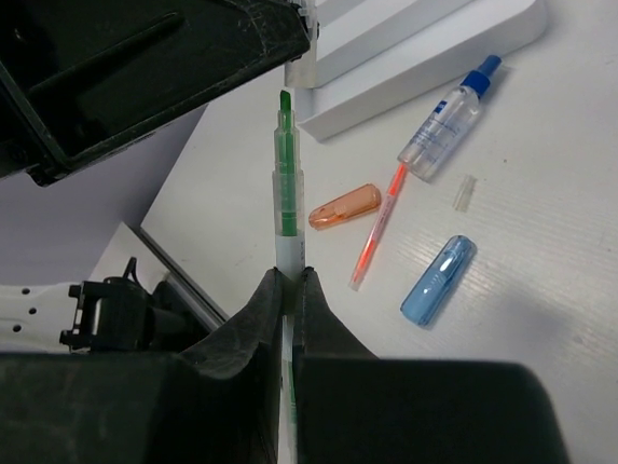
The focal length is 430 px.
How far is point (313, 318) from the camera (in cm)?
9.9
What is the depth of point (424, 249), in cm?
38.5
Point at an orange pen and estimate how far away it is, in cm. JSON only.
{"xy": [382, 218], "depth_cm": 41.7}
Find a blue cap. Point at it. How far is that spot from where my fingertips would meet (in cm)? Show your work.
Where the fingertips would meet: pixel (292, 281), depth ≈ 14.9 cm
Blue cap: pixel (478, 78), depth ≈ 38.4 cm
Forward = object depth - fingertip depth = 38.4 - 14.9 = 23.5 cm
Right of the fingertips ≈ 16.0 cm
Down from the fingertips ≈ -15.5 cm
Straight-line distance = √(forward² + right² + down²) = √(23.5² + 16.0² + (-15.5)²) = 32.4 cm
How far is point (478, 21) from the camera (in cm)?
42.9
